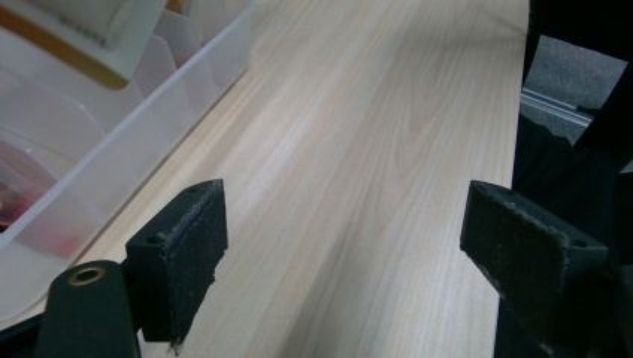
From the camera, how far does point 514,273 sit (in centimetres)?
7.6

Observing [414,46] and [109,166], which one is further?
[414,46]

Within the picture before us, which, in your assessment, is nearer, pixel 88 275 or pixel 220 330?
pixel 88 275

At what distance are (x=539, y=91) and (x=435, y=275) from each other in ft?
4.522

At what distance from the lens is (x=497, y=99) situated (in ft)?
0.832

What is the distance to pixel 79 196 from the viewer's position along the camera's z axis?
0.445 ft

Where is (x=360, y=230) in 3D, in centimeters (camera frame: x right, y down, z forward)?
(2.5, 2.9, 18.3)

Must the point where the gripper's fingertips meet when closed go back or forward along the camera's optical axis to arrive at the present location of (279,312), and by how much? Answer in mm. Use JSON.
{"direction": "forward", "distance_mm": 42}

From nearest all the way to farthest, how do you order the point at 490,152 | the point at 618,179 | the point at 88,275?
the point at 88,275 → the point at 490,152 → the point at 618,179

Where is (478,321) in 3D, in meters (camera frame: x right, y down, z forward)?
(0.081, 0.071, 0.160)

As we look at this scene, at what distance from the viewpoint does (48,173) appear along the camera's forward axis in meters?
0.124

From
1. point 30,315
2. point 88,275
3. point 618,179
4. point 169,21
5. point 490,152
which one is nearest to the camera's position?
point 88,275

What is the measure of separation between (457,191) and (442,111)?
0.230ft

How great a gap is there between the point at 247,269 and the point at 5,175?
0.103m

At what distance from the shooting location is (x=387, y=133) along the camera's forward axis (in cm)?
22.4

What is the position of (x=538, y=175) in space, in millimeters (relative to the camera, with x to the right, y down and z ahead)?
(193, -4, 281)

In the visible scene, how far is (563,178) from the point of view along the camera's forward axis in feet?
0.894

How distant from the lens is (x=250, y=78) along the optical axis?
243 millimetres

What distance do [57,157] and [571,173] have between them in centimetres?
37.8

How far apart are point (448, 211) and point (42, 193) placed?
0.201 metres

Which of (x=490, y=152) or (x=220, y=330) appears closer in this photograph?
(x=220, y=330)

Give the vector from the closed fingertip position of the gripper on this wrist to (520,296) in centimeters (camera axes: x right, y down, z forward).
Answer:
(3.7, 2.0, -3.9)

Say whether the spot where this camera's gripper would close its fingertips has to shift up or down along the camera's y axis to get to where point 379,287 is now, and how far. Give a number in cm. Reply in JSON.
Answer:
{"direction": "down", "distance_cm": 4.8}

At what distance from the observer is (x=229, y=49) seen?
0.200 meters

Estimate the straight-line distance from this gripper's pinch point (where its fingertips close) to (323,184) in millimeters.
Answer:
84

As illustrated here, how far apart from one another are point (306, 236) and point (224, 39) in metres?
0.123

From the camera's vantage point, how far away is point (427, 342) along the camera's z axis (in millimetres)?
154
